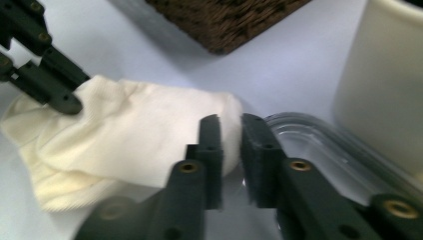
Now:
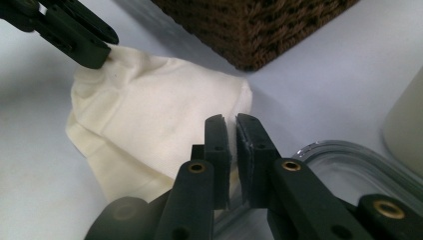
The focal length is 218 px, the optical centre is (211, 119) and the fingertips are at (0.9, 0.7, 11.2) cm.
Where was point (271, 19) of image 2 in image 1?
[237, 4]
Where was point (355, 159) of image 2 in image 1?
[308, 129]
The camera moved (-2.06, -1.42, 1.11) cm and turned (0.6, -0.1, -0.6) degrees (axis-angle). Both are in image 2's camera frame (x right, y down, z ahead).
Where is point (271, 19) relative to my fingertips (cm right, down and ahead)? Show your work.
In image 1: (237, 4)
Lens distortion: small
Without the rotation = (237, 4) rotated by (-0.6, 0.1, 0.6) degrees = (238, 7)
Shift in x = 238 - 271 = -33 px
Pixels from centre = 238 - 211 = 27 px
Depth = (focal length * move right - pixels from centre * move ahead) / shift = (218 * (-2.06) - 27 * 1.11) / (-33) = (-449.08 - 29.97) / (-33) = -479.05 / (-33) = 14.5 cm
Right of the camera = (x - centre x) * depth / focal length = (271 - 211) * 14.5 / 218 = 4.0 cm
Down from the camera = (y - centre y) * depth / focal length = (19 - 119) * 14.5 / 218 = -6.7 cm
From the fingertips = (right, down, depth) - fingertips = (4.0, -6.7, 14.5) - (0.9, 0.7, 11.2) = (3.1, -7.4, 3.3) cm
Between the fingers? no
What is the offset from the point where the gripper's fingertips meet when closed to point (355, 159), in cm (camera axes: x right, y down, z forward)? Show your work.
In image 1: (308, 129)
Lens distortion: small
Without the rotation = (308, 129) rotated by (-0.6, 0.1, 0.6) degrees = (308, 132)
Shift in x = 308 - 355 = -47 px
Pixels from centre = 308 - 211 = 97 px
Depth = (focal length * move right - pixels from centre * move ahead) / shift = (218 * (-2.06) - 97 * 1.11) / (-47) = (-449.08 - 107.67) / (-47) = -556.75 / (-47) = 11.8 cm
Right of the camera = (x - centre x) * depth / focal length = (355 - 211) * 11.8 / 218 = 7.8 cm
Down from the camera = (y - centre y) * depth / focal length = (159 - 119) * 11.8 / 218 = 2.2 cm
From the fingertips = (right, down, depth) - fingertips = (7.8, 2.2, 11.8) - (0.9, 0.7, 11.2) = (6.9, 1.5, 0.6) cm
Between the fingers? no
